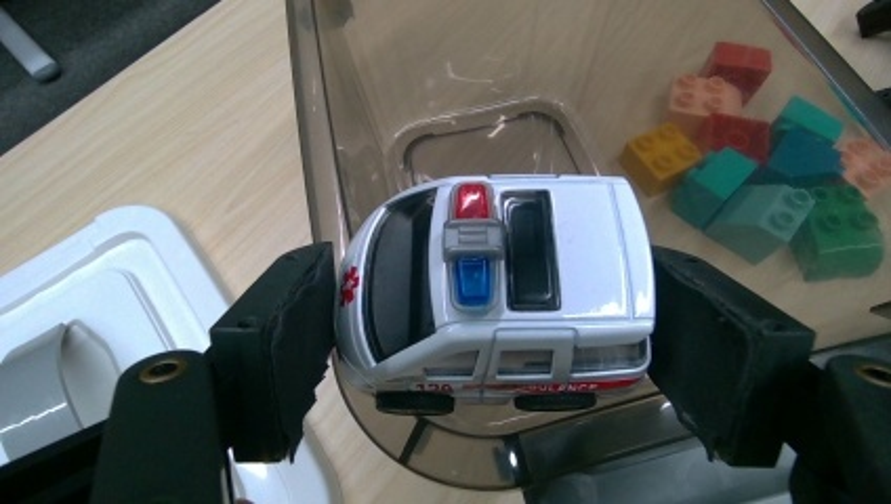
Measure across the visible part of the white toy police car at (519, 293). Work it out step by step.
True size ≈ 5.7 cm
Edge pixels: (340, 299), (653, 289)
Size in the image = √((653 - 340)² + (299 - 289)²) = 313 px
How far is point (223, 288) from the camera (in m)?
0.258
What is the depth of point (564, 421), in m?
0.085
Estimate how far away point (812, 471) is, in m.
0.063
